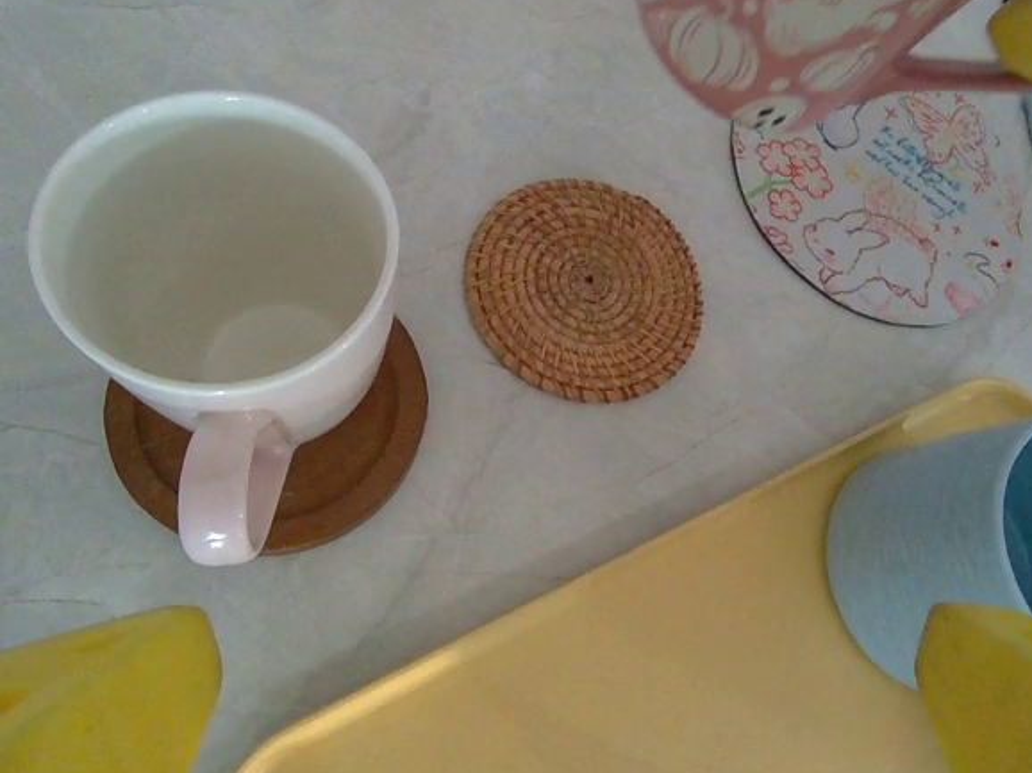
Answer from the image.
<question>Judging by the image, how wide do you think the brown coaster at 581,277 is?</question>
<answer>10.6 centimeters</answer>
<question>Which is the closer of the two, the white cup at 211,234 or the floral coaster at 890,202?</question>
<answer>the white cup</answer>
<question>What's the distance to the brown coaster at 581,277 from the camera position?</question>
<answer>30.7 centimeters</answer>
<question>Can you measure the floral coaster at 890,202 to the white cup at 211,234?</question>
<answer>32.5 centimeters</answer>
